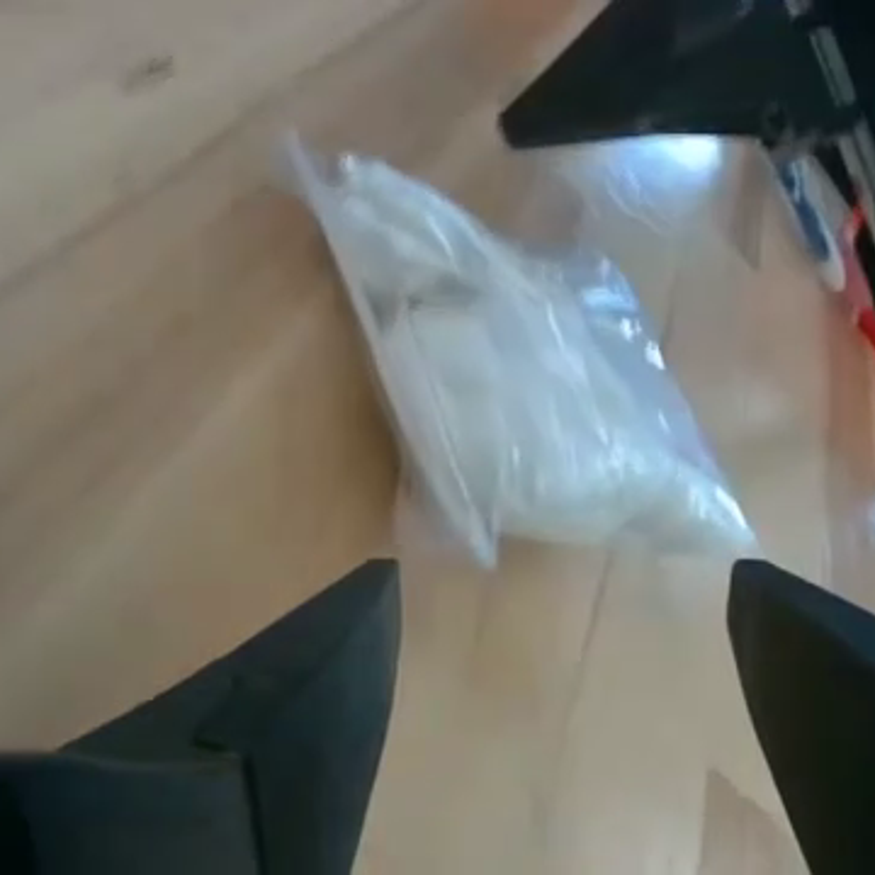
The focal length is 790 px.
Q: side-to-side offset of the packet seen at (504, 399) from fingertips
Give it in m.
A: left by 0.011
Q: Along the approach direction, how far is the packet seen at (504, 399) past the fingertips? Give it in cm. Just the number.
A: 5.0
